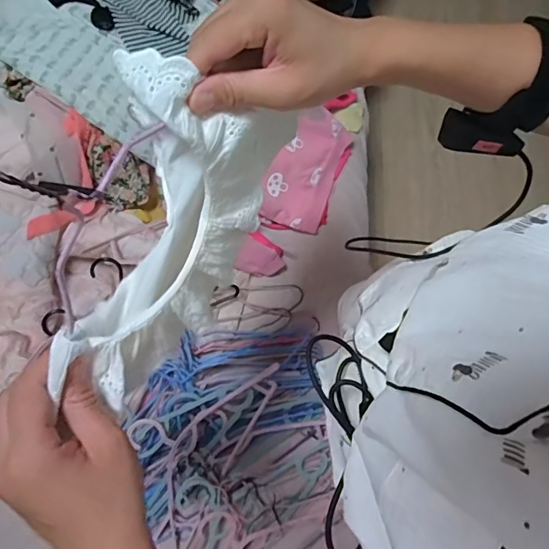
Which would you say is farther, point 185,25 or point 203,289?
point 185,25

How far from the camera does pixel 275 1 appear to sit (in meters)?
0.262

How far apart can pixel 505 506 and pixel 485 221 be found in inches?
48.77

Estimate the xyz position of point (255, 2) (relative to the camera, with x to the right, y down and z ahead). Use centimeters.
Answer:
(-1.1, -15.6, 25.9)

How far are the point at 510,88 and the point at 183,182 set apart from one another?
9.73 inches

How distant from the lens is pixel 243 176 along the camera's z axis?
1.144ft

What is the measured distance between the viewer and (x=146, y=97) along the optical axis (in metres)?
0.274

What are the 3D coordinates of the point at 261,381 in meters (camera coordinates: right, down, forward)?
(-0.021, 0.182, 0.824)

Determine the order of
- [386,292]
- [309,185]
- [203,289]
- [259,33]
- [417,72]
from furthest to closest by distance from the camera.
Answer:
[309,185] > [386,292] > [203,289] > [417,72] > [259,33]

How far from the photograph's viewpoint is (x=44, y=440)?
28.2cm

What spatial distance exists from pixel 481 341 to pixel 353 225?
0.740m

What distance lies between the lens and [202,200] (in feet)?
1.109

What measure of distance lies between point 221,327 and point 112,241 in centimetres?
26.1

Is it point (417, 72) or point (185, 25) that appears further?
point (185, 25)

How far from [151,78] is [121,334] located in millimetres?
167

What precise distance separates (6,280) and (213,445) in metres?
0.443

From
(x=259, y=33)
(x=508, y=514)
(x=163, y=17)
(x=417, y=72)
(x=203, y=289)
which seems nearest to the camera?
(x=508, y=514)

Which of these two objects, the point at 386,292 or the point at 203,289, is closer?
the point at 203,289

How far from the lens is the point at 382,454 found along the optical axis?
12.12 inches

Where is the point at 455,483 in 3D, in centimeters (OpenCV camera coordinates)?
(9.1, 10.5, 23.8)

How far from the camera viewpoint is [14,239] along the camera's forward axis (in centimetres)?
79.2

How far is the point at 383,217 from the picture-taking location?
4.385 feet

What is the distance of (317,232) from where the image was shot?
976 mm
